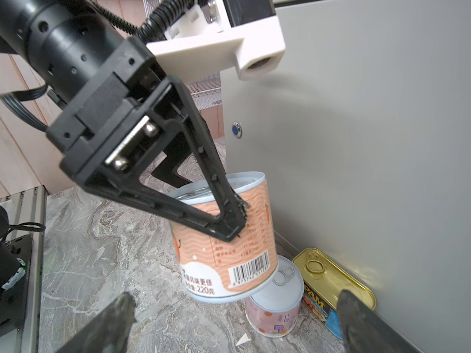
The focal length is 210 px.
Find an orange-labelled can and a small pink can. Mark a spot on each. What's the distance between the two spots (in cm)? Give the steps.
Orange-labelled can: at (243, 254), depth ~ 12.7 cm
Small pink can: at (275, 301), depth ~ 24.7 cm
Difference in the image plane ~ 10.0 cm
Depth difference = 24.7 - 12.7 = 12.0 cm
Straight-line distance = sqrt(difference in the image plane**2 + depth difference**2) = sqrt(10.0**2 + 12.0**2) = 15.6 cm
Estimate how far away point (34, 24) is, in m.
0.111
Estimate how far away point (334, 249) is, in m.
0.288
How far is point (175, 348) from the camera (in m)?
0.266
